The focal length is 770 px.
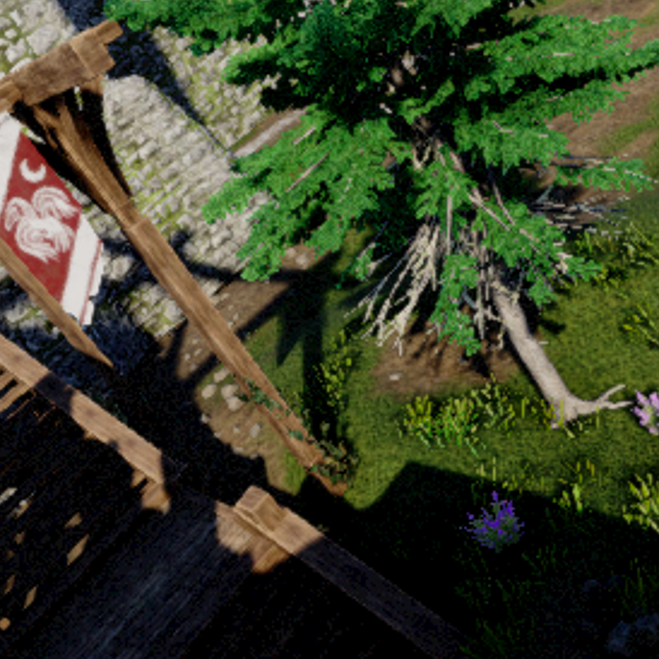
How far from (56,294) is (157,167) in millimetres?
14701

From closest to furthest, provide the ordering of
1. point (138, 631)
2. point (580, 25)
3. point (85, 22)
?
point (580, 25)
point (138, 631)
point (85, 22)

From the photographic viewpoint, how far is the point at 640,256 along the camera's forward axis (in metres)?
12.0

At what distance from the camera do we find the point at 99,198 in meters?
8.80

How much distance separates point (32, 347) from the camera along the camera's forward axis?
707 inches

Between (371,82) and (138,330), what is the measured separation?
14874 mm

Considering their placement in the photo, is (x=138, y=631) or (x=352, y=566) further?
(x=138, y=631)

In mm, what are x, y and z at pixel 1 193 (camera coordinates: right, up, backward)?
(-3110, 1290, -7777)

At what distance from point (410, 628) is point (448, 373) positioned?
221 inches

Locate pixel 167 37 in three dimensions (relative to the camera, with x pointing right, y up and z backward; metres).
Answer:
(-6.21, 11.43, -31.38)

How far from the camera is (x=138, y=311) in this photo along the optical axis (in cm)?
2148

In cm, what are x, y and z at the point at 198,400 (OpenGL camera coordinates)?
(-263, -149, -1616)

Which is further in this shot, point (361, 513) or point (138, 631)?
point (361, 513)

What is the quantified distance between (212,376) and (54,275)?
878 cm

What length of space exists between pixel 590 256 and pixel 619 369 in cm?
291

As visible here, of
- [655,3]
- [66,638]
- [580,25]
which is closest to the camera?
[580,25]

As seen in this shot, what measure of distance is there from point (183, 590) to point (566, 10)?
22.8m

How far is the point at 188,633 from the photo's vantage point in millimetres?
8387

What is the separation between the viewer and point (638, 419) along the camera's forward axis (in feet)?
32.3

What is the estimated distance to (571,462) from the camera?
959 cm

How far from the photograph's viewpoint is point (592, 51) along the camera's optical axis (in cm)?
670

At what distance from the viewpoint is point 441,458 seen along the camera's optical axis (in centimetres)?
1033
